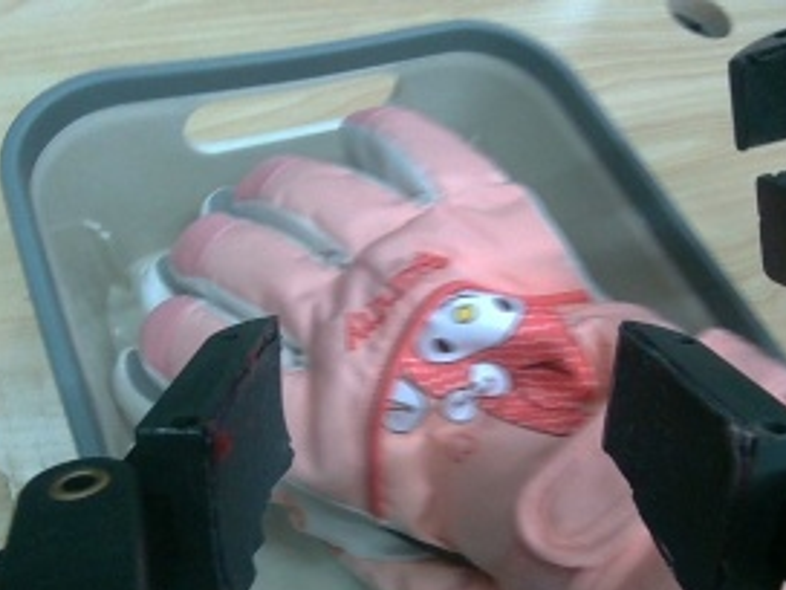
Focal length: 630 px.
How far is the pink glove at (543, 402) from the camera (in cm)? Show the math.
Physical span ≈ 9.6 cm
Endpoints: (370, 580), (637, 307)
Span in the image = √((637 - 370)² + (580 - 307)²) = 382 px
Distance = focal length × physical span / span in the image = 630 × 9.6 / 382 = 15.8 cm
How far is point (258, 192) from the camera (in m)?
0.18
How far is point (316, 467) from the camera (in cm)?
14.3
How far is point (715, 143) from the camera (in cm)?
37.6
